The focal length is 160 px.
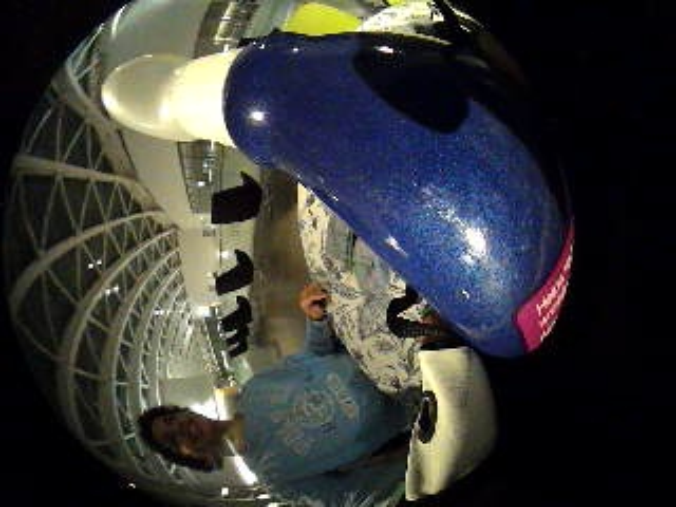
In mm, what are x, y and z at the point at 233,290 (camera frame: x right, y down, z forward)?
(-1317, 969, 3041)

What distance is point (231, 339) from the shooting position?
4.064 meters

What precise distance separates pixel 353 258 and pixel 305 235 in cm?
22.8

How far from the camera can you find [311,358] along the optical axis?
476mm

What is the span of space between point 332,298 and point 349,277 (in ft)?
0.283

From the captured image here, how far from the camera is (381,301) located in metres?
0.263

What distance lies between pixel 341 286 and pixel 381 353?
0.169 m

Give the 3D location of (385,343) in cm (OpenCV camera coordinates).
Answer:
(15.8, 18.7, 24.7)

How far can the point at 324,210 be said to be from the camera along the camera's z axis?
0.413 metres

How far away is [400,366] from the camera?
0.692 feet

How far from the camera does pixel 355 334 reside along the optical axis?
1.033ft

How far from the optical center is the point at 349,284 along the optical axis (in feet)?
1.108

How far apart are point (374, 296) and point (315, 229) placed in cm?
24.1

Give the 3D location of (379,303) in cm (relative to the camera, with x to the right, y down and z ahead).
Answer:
(14.4, 11.1, 26.7)

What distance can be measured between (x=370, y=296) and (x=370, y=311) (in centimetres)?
3.0

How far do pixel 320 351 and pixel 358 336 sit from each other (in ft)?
0.848

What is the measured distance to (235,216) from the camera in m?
2.288

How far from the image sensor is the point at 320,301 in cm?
41.0
